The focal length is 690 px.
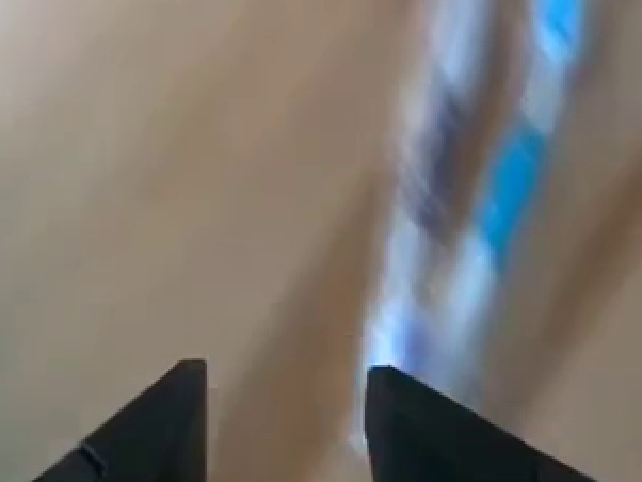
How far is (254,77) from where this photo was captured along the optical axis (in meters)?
0.279

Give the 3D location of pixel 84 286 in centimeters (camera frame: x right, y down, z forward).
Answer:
(-8.5, 1.6, 23.8)

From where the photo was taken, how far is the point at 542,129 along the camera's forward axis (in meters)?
0.270

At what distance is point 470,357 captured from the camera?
23.2cm

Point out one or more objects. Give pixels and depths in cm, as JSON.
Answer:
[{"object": "wrapped blue brush", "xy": [495, 173], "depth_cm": 26.0}]

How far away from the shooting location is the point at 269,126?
0.269 m

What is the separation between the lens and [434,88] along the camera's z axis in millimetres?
273

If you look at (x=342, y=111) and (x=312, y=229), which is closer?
(x=312, y=229)

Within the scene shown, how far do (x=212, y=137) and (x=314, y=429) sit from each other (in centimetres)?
11.8

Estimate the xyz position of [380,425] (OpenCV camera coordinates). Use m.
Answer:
(0.008, 0.025, 0.093)

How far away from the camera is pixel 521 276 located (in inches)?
9.69

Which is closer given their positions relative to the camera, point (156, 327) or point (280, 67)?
point (156, 327)

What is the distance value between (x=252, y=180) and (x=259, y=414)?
8.8 centimetres

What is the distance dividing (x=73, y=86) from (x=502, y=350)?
193 millimetres

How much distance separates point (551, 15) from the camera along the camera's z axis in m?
0.289

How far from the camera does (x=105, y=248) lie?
244 mm

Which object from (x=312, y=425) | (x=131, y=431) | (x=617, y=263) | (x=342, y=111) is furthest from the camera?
(x=342, y=111)

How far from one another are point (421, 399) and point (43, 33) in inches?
10.23
